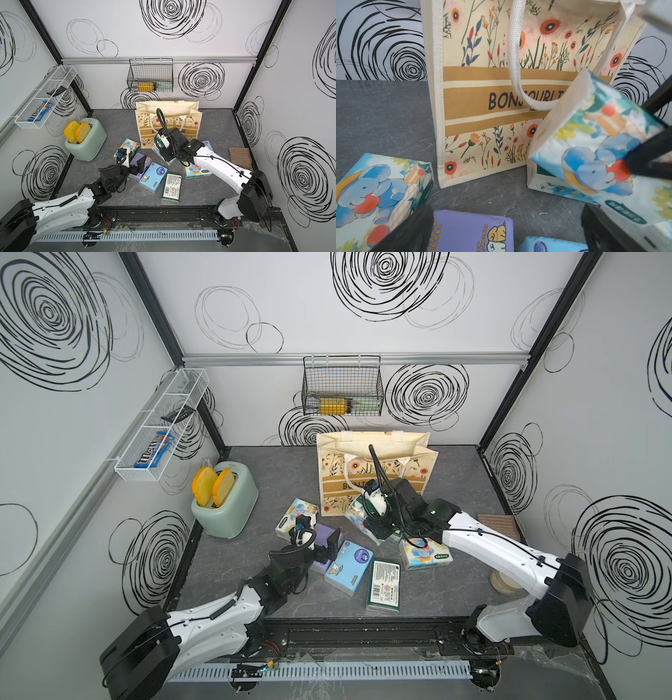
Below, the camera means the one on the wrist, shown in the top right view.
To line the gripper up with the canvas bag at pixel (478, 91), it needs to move 0.044 metres to the left.
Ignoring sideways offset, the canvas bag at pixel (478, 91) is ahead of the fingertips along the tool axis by 0.168 metres.
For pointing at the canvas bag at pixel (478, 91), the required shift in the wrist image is up.
